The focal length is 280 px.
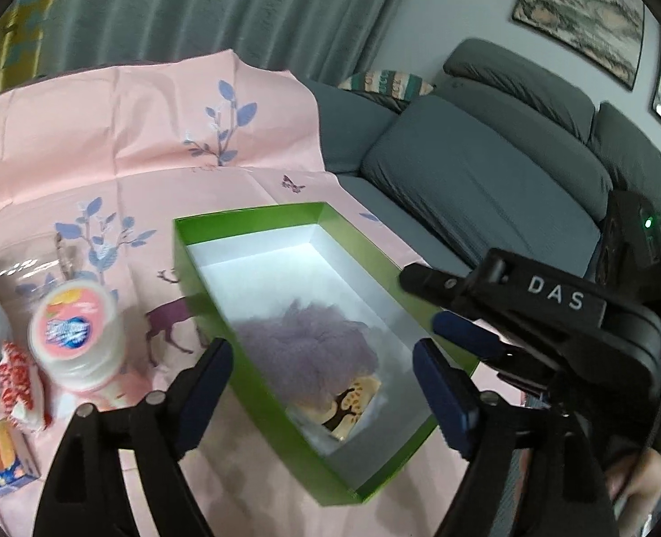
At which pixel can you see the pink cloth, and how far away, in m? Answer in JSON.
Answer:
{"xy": [123, 133], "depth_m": 0.346}

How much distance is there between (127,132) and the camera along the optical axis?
35.1 centimetres

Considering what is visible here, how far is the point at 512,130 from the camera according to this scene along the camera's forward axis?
594 millimetres

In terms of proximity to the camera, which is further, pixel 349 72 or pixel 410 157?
pixel 349 72

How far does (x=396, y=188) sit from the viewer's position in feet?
2.241

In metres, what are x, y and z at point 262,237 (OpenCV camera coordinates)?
(-0.081, -0.037, 0.321)

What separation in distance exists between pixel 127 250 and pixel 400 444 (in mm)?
360

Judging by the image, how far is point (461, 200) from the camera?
587 millimetres

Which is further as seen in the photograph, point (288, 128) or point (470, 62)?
point (470, 62)

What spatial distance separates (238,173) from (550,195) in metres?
0.745

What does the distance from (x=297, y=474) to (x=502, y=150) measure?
2.624 ft

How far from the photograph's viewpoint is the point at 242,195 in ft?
1.392

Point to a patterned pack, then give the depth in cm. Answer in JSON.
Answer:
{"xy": [352, 402], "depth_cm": 20.3}

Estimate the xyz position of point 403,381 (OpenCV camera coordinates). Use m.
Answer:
(0.079, 0.122, 0.273)

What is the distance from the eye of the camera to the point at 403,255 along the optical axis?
0.496 meters

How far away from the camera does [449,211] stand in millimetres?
598

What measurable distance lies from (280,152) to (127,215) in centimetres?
37.6

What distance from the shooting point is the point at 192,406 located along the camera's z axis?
2.82 inches

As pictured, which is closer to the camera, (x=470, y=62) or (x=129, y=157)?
(x=129, y=157)
